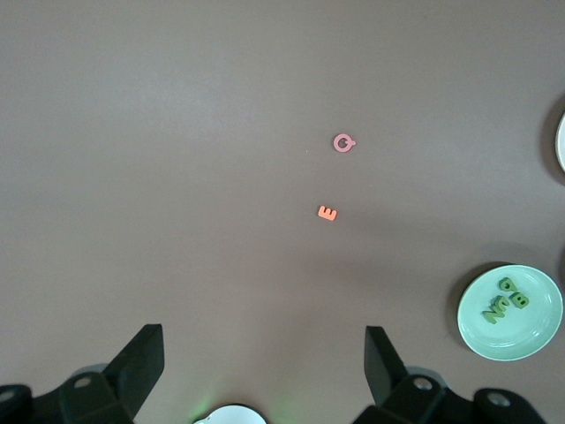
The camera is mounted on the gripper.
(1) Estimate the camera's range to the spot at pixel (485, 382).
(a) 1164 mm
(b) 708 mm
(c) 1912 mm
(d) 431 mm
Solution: (b)
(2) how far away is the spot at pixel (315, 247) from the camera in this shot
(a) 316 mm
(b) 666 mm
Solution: (b)
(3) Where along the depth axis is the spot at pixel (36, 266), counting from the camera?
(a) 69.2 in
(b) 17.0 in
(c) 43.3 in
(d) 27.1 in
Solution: (d)
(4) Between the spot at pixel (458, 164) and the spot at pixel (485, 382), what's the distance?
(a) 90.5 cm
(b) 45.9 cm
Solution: (b)
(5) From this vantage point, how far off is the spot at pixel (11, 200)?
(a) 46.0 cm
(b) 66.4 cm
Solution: (b)
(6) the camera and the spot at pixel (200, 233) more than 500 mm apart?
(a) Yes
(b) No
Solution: (a)
